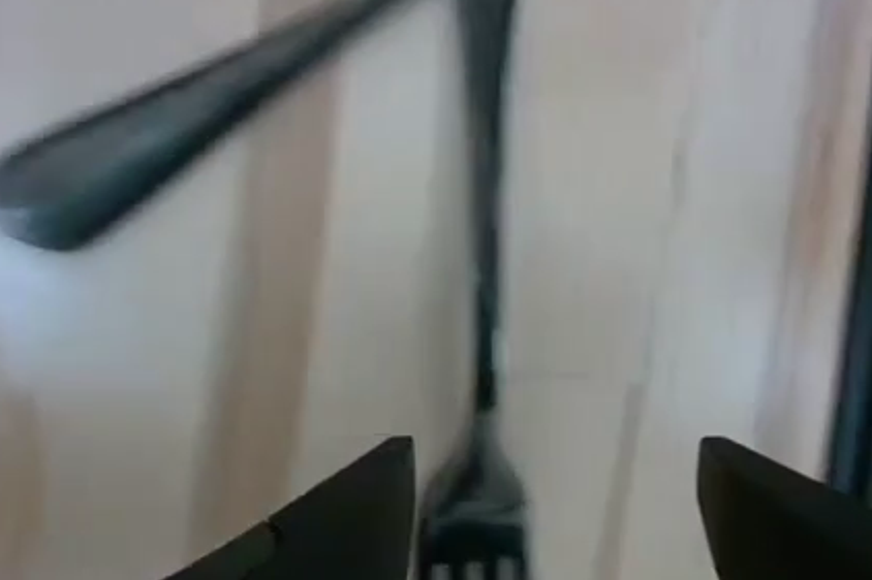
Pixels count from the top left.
Q1. Are you pointing at the fork at (474, 537) closely enough that the miss is under 5cm? Return a boolean.
A1. True

